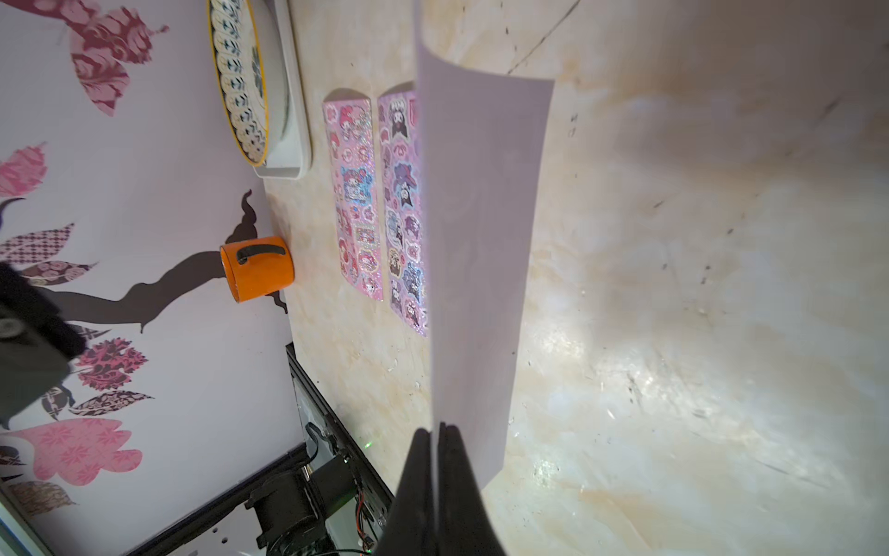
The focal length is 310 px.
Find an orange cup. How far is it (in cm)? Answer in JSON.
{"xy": [256, 268], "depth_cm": 46.5}
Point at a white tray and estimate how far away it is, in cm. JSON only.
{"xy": [298, 119], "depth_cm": 33.2}
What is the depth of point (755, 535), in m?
0.12
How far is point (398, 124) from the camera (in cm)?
22.0
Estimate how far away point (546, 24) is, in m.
0.14
